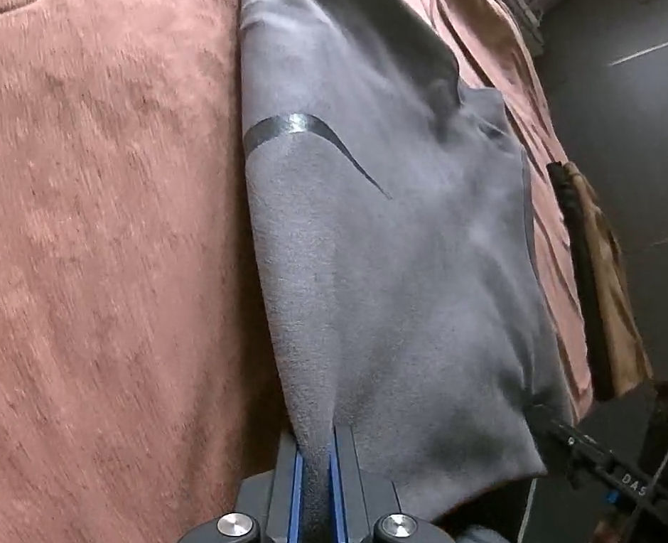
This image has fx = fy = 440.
Report the depth value at the small grey fleece garment at pixel (379, 229). (Unit: centimetres) 20.1 centimetres
Report the depth value at the black strap at pixel (589, 297). (Unit: centimetres) 51.9 centimetres
Report the depth value at the surface at (333, 210). (Unit: centimetres) 16.8 centimetres
